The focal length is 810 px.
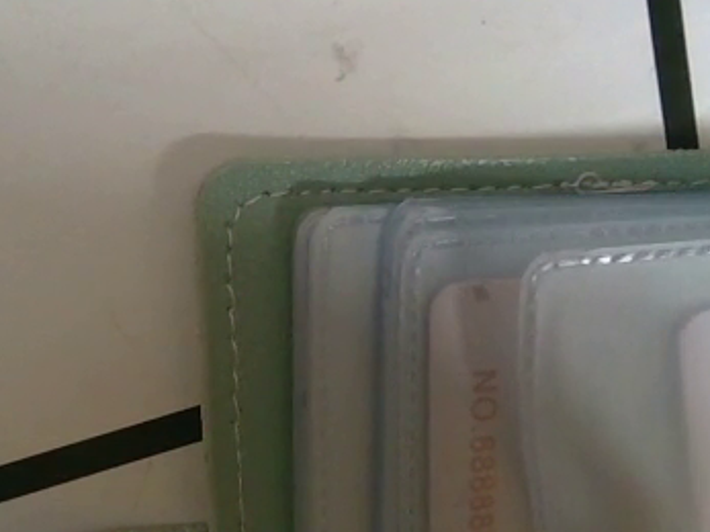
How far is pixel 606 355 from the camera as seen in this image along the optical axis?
82 millimetres

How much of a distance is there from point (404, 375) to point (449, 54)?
0.03 meters

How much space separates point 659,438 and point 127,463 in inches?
2.23

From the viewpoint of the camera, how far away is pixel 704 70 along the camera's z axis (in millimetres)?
91

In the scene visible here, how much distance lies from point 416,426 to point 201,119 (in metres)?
0.04

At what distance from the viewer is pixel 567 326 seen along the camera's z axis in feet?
0.26

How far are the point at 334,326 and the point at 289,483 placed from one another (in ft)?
0.06

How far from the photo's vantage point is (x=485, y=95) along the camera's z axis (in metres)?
0.09

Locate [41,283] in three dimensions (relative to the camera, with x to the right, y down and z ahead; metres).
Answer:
(-0.031, 0.002, 0.081)

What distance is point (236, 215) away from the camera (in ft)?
0.27

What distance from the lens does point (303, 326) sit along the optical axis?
7.9cm

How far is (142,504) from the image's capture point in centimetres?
8.6

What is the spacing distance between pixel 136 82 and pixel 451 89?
0.104ft

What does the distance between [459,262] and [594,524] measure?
0.107 feet

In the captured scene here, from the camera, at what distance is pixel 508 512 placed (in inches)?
3.24

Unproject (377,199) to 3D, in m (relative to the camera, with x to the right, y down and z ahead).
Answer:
(0.002, -0.007, 0.084)

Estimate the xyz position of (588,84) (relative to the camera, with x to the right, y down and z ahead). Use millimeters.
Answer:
(25, -19, 89)

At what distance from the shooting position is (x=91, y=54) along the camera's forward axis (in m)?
0.08
